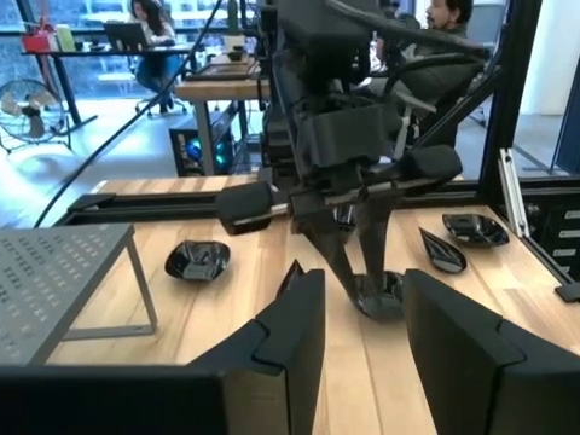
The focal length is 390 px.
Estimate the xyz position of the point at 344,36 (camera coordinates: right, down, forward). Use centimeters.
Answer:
(3.5, -11.4, 24.5)

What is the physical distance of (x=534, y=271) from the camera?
504 millimetres

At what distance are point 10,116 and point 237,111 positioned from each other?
7.560 feet

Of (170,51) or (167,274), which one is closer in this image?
(167,274)

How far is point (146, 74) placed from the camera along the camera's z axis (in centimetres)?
371.1

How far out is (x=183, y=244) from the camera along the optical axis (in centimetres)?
57.6

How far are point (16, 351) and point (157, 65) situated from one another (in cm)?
384.4

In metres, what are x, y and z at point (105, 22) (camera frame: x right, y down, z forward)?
(-1.632, -1.742, 3.674)

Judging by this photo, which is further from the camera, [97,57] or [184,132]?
[97,57]

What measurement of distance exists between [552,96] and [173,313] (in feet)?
13.638

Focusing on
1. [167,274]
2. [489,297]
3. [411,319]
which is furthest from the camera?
[167,274]

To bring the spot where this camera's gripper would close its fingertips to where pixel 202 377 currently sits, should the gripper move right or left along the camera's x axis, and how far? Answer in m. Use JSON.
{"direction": "left", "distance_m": 0.029}

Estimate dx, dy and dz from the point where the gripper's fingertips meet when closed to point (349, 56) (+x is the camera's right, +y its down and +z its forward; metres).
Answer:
(0.019, -0.128, 0.153)

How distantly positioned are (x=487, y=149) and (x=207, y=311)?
0.518 m

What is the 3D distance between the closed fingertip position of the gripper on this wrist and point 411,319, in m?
0.016

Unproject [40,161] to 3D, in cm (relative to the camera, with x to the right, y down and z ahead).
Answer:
(-214.1, -48.4, 360.4)

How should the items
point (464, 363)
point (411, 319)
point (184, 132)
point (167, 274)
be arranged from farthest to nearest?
1. point (184, 132)
2. point (167, 274)
3. point (411, 319)
4. point (464, 363)

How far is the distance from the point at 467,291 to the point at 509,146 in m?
0.296

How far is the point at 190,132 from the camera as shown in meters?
2.512

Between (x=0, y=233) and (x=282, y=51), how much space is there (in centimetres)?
33.0

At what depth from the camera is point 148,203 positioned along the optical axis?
0.737 metres

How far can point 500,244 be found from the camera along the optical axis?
542mm

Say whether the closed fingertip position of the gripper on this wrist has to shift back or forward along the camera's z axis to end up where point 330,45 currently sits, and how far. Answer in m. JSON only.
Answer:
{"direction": "forward", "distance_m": 0.140}

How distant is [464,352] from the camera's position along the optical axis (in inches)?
2.61

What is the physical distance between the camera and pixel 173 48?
3.629 meters

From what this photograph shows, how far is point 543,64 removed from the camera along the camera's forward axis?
3.410m

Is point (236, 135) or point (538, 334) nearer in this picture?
point (538, 334)
